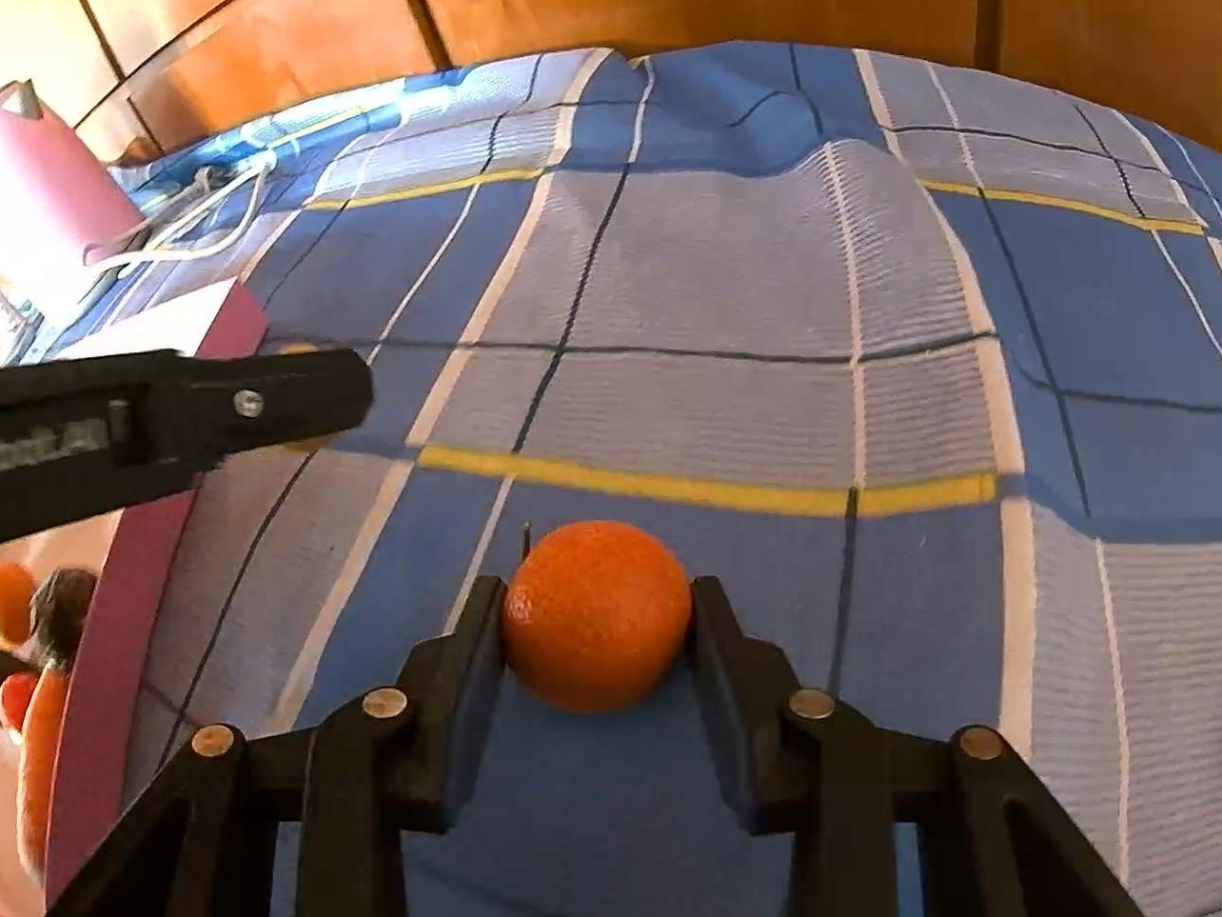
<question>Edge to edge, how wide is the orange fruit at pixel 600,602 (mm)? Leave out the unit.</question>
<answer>34</answer>
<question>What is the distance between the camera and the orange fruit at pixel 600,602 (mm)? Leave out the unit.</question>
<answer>100</answer>
